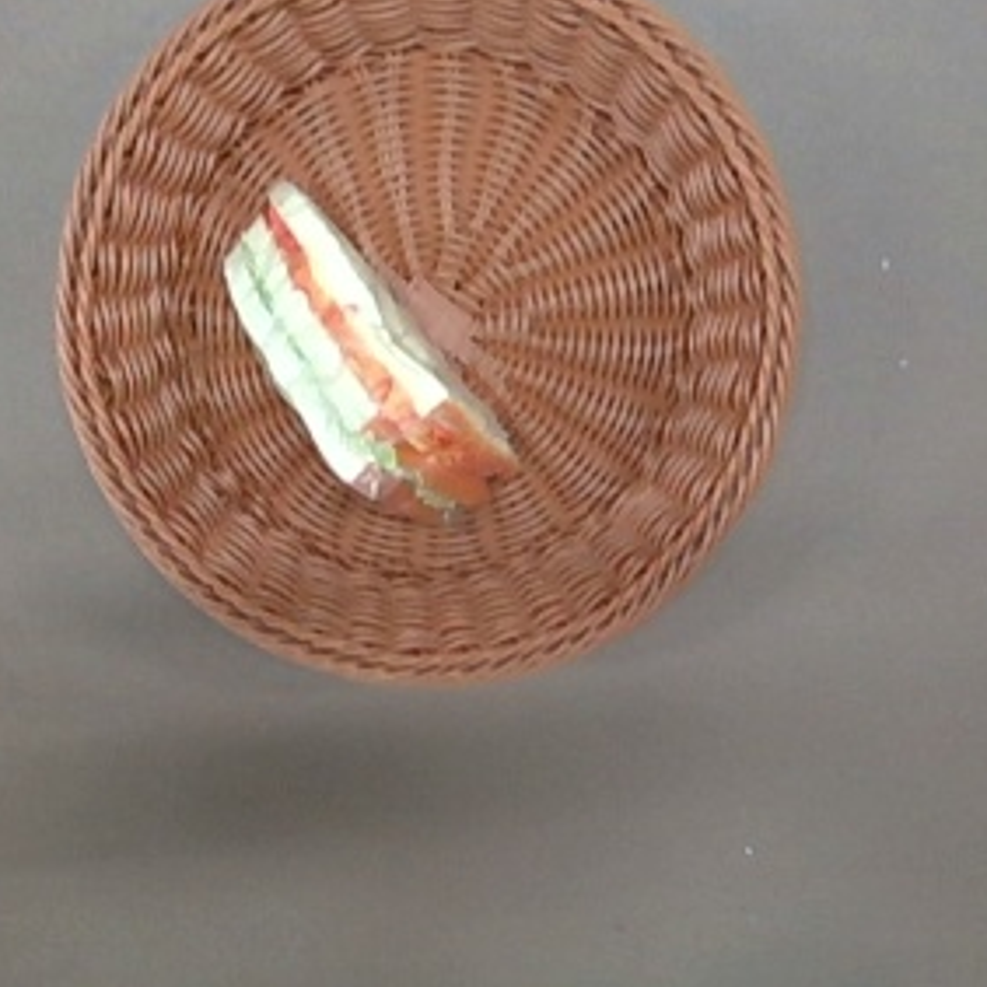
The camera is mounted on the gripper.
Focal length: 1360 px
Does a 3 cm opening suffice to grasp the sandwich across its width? No.
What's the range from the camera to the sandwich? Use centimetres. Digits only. 48.7
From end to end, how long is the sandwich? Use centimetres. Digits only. 14.1
